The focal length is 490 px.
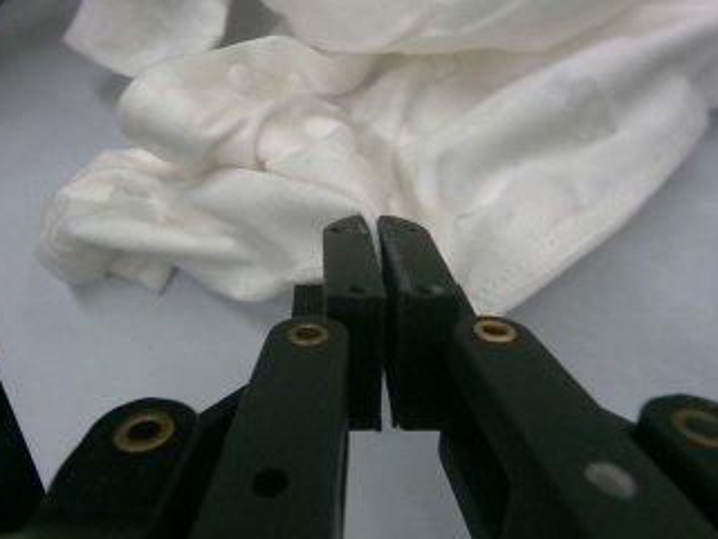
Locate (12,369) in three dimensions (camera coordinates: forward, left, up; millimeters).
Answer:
(186, 138, -40)

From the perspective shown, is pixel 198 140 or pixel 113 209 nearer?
pixel 198 140

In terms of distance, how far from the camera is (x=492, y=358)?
0.066 metres

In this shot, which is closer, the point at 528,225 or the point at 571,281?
the point at 528,225

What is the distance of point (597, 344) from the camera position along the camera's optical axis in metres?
0.129

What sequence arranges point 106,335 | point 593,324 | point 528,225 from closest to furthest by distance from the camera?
point 528,225 → point 593,324 → point 106,335

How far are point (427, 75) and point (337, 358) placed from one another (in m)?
0.110

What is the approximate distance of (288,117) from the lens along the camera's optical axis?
0.131 m

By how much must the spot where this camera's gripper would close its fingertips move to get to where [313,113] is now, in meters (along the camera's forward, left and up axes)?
(0.020, 0.016, 0.049)

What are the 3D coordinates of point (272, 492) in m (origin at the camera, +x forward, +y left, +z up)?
(0.050, 0.009, -0.023)

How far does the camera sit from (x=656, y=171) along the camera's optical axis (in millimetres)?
116

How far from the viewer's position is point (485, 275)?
109 mm

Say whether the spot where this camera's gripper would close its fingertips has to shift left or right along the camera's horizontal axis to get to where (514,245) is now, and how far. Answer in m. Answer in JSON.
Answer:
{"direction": "right", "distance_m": 0.031}

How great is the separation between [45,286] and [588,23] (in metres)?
0.220

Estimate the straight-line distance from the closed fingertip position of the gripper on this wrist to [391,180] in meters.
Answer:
0.038

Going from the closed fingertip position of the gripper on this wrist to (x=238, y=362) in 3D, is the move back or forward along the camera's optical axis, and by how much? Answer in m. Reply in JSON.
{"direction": "forward", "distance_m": 0.045}

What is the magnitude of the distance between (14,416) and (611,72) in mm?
243

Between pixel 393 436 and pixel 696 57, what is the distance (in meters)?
0.117

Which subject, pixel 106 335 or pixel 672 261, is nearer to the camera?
pixel 672 261

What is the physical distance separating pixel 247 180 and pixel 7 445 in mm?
161

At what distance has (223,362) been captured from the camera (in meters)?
0.159

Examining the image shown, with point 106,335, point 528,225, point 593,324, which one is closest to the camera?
point 528,225

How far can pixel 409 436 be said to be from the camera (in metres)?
0.134

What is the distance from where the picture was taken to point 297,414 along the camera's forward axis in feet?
0.185

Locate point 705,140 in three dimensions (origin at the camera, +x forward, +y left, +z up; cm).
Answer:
(14.1, -9.8, 3.6)

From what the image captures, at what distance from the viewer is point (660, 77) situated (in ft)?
0.368

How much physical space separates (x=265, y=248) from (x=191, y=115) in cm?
4.0
